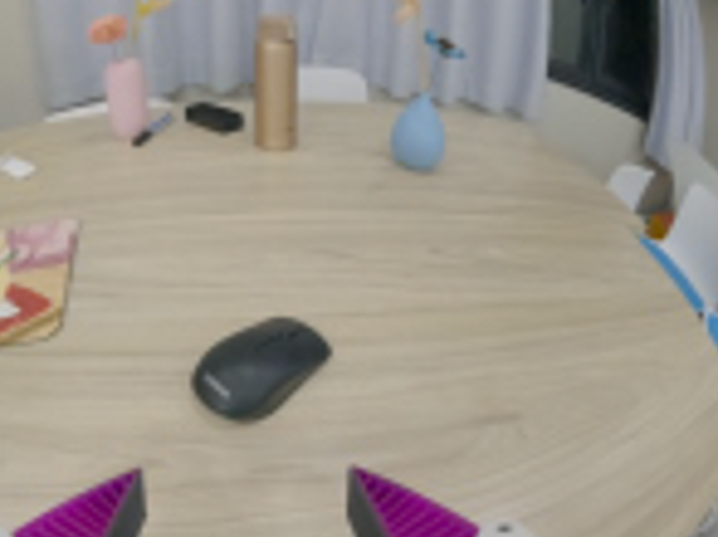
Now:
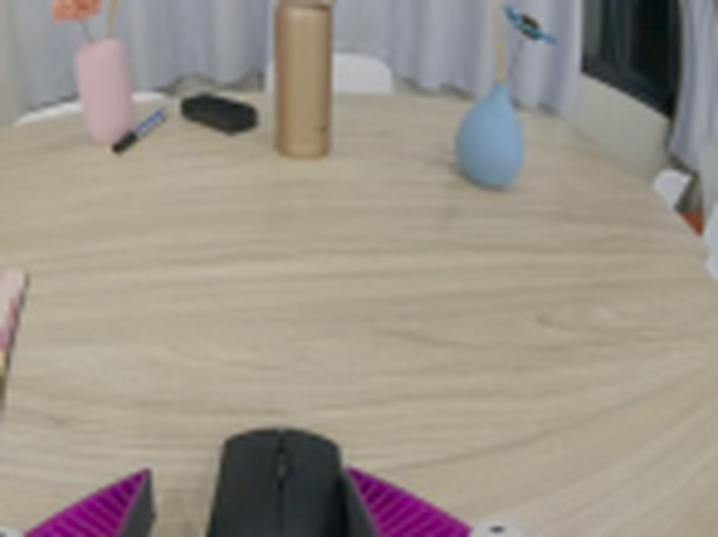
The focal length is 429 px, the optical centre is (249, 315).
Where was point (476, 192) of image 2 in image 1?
[405, 174]
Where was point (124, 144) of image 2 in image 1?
[141, 139]
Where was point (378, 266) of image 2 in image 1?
[317, 217]
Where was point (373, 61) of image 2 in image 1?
[350, 72]
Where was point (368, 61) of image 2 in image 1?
[345, 73]
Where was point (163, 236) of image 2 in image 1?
[174, 199]
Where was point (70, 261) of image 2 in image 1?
[110, 213]
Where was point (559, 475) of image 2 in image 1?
[431, 334]
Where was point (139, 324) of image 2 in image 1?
[159, 246]
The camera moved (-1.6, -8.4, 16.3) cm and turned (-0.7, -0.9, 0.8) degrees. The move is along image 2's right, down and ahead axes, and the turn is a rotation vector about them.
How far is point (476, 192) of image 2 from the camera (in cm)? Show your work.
Same point in image 1: (405, 174)
Lens distortion: too large to triangulate
Estimated depth ≈ 42.0 cm
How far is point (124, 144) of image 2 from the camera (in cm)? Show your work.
Same point in image 1: (141, 139)
Lens distortion: too large to triangulate
Estimated depth ≈ 49.9 cm
